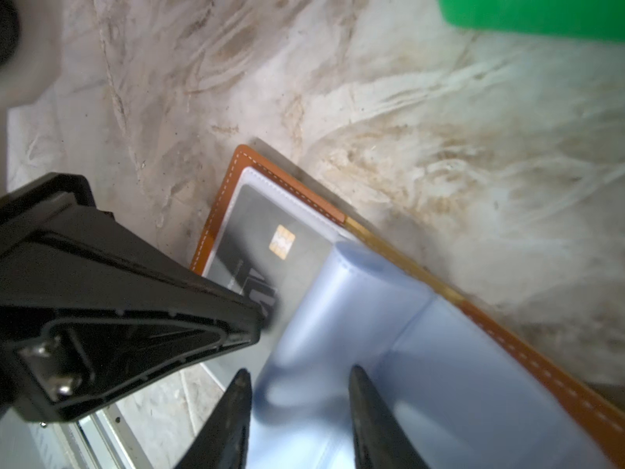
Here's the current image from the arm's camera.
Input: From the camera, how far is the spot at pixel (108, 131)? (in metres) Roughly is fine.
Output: 0.18 metres
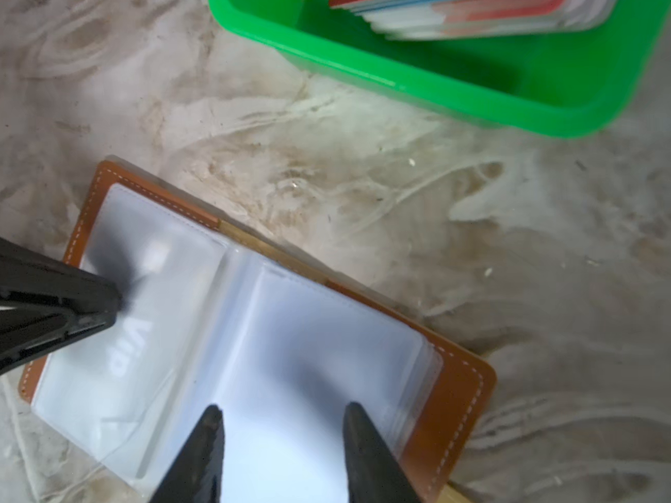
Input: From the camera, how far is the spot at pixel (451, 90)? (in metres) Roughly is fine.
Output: 0.08 metres
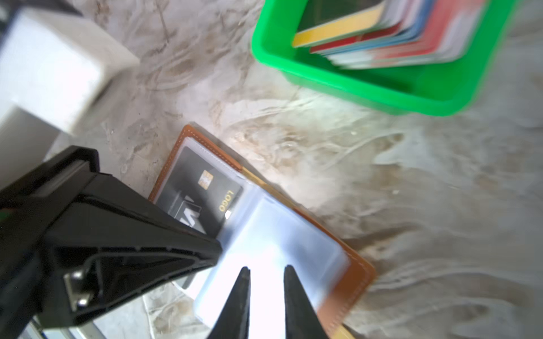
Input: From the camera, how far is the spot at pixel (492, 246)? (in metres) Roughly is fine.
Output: 0.10 metres
